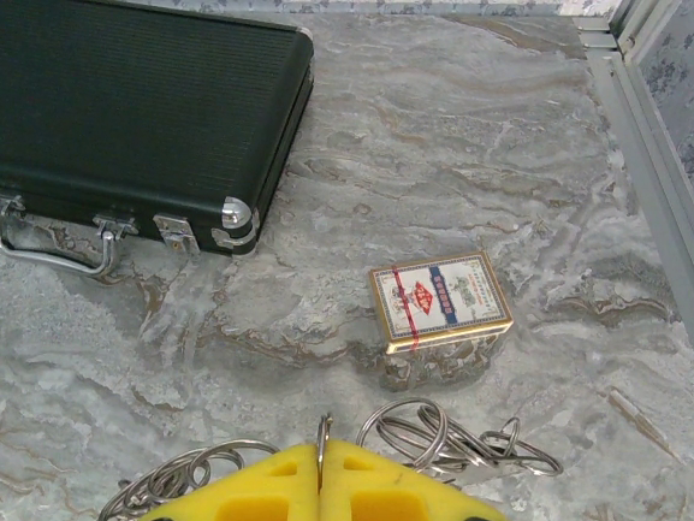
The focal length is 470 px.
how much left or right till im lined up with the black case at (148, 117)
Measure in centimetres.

12.3 left

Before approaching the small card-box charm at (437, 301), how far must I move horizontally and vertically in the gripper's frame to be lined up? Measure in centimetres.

8.5 right and 7.5 down

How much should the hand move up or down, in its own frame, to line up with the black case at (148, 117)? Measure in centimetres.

4.0 up

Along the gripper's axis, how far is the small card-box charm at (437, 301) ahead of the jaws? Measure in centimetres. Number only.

22.2

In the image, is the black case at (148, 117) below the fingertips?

no

